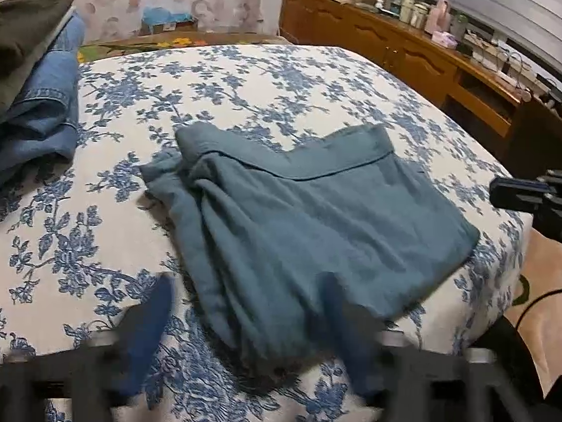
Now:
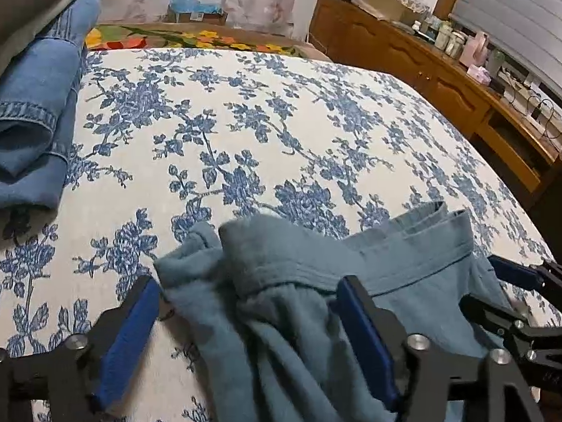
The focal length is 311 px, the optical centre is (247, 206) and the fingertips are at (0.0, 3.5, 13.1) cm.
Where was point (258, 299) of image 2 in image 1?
[197, 165]
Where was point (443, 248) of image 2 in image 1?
[360, 149]
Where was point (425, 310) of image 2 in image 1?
[348, 193]
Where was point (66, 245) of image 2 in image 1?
[80, 178]
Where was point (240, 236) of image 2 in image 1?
[185, 135]
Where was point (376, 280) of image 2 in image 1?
[298, 171]
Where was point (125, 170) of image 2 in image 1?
[118, 133]
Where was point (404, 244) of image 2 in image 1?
[323, 149]
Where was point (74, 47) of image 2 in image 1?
[73, 55]
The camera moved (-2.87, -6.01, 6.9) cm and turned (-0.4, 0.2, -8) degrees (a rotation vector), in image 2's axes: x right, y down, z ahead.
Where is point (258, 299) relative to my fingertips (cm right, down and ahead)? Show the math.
Same point in image 1: (197, 165)
Lens distortion: small
Without the rotation = (197, 165) rotated by (0.4, -0.2, 8) degrees = (202, 156)
Parallax in y = 156 - 299 = -143 px
Pixels from centre = 156 - 206 = -50 px
Depth = (focal length * move down - pixels from centre * move ahead) / parallax = (311 * (-6.01) - (-50) * 6.9) / (-143) = (-1869.11 - (-345)) / (-143) = -1524.11 / (-143) = 10.7 cm
Right of the camera = (x - centre x) * depth / focal length = (258 - 247) * 10.7 / 311 = 0.4 cm
Down from the camera = (y - centre y) * depth / focal length = (299 - 206) * 10.7 / 311 = 3.2 cm
From the fingertips = (right, down, depth) - fingertips = (0.4, 3.2, 10.7) - (0.0, 3.5, 13.1) = (0.4, -0.3, -2.4) cm
Would the fingertips close on that exact spot? yes
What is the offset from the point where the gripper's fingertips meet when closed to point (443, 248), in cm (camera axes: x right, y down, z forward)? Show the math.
Same point in image 1: (360, 149)
Lens distortion: too large to triangulate
Estimated depth ≈ 16.7 cm
Right of the camera ≈ 12.4 cm
Down from the camera ≈ 2.6 cm
From the fingertips = (right, down, depth) - fingertips = (12.4, 2.6, 16.7) - (0.0, 3.5, 13.1) = (12.4, -0.9, 3.6) cm
Would the fingertips close on that exact spot? no
